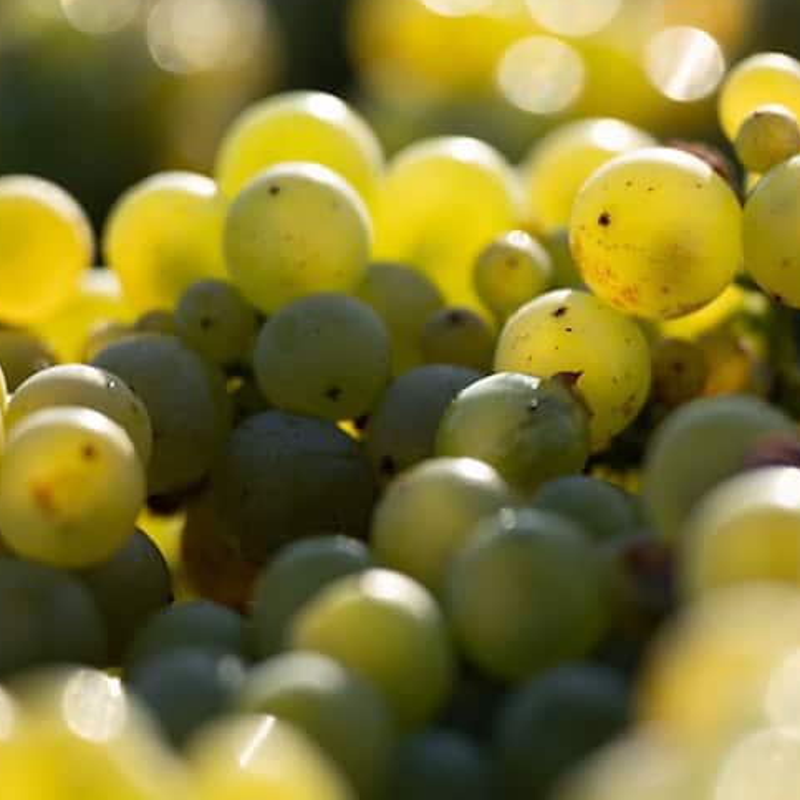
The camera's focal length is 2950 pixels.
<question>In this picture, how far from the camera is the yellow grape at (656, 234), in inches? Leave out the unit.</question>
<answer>9.5</answer>
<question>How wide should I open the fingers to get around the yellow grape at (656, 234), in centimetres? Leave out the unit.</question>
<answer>1.4</answer>
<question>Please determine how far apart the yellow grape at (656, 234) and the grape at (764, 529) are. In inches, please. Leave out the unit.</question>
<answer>1.9</answer>
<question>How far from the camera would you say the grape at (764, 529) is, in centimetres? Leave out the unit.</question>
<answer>19.9</answer>
